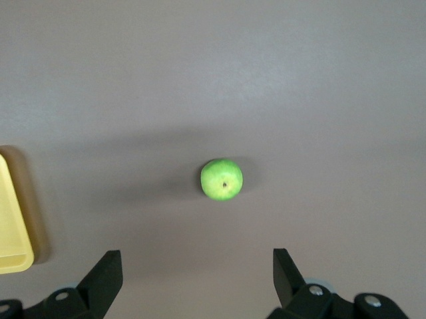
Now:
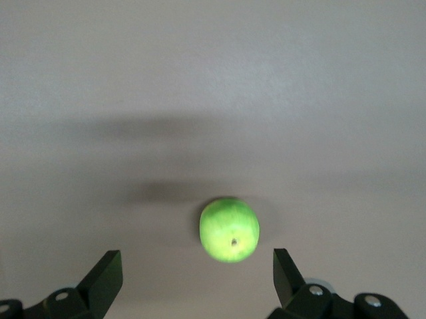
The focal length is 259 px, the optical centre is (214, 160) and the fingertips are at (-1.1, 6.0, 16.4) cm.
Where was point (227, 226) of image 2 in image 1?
[219, 173]
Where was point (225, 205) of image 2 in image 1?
[216, 161]
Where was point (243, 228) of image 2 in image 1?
[230, 174]
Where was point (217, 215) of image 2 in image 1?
[211, 167]
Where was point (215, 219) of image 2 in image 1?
[210, 170]
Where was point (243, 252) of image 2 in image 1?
[231, 191]
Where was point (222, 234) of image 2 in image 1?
[216, 179]
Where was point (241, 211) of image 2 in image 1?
[228, 163]
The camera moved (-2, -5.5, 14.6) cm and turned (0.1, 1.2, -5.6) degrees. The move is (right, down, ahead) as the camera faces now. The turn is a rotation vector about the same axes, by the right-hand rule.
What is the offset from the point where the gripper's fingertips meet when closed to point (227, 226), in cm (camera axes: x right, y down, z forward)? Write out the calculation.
Same point in image 1: (219, 173)
Lens distortion: small
With the camera's turn undone = (219, 173) rotated by (-0.1, -1.2, 5.6) degrees = (212, 174)
Parallax in y = 174 - 226 = -52 px
Pixels from centre = 174 - 160 = 14 px
Depth = (focal length * move down - pixels from centre * move ahead) / parallax = (259 * (-5.5) - 14 * 14.6) / (-52) = (-1424.5 - 204.4) / (-52) = -1628.9 / (-52) = 31.3 cm
Right of the camera = (x - centre x) * depth / focal length = (227 - 214) * 31.3 / 259 = 1.6 cm
Down from the camera = (y - centre y) * depth / focal length = (226 - 160) * 31.3 / 259 = 8.0 cm
Offset = (right, down, depth) - fingertips = (1.6, 8.0, 31.3) - (-1.1, 6.0, 16.4) = (2.7, 2.0, 14.9) cm
Between the fingers? no
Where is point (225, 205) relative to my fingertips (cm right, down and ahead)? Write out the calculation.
Same point in image 1: (216, 161)
Lens distortion: small
With the camera's turn undone = (216, 161) rotated by (-0.1, -1.2, 5.6) degrees = (210, 161)
Parallax in y = 161 - 205 = -44 px
Pixels from centre = 161 - 160 = 1 px
Depth = (focal length * move down - pixels from centre * move ahead) / parallax = (259 * (-5.5) - 1 * 14.6) / (-44) = (-1424.5 - 14.6) / (-44) = -1439.1 / (-44) = 32.7 cm
Right of the camera = (x - centre x) * depth / focal length = (225 - 214) * 32.7 / 259 = 1.4 cm
Down from the camera = (y - centre y) * depth / focal length = (205 - 160) * 32.7 / 259 = 5.7 cm
Offset = (right, down, depth) - fingertips = (1.4, 5.7, 32.7) - (-1.1, 6.0, 16.4) = (2.5, -0.3, 16.3) cm
Between the fingers? no
